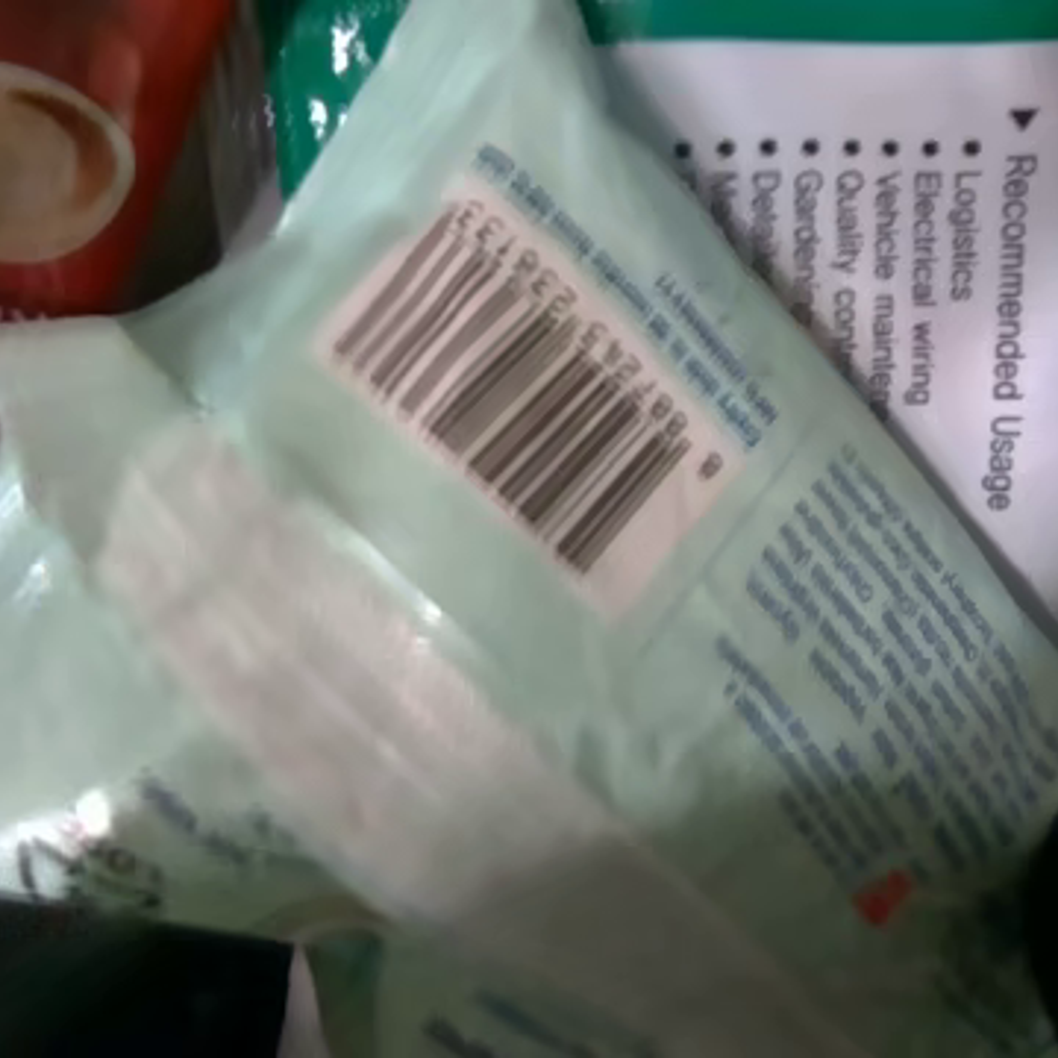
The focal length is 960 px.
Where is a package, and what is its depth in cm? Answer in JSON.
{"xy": [459, 648], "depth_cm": 7.4}
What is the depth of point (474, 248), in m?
0.075
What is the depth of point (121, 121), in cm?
7.5
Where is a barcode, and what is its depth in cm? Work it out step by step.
Position in the image: (480, 342)
Opposite edges: (388, 261), (696, 521)
Apparent span = √((696 - 388)² + (521 - 261)²) = 403 px
Real span ≈ 3.1 cm
Depth = focal length · real span / apparent span = 960 · 3.1 / 403 = 7.4 cm
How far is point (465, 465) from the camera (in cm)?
7.5
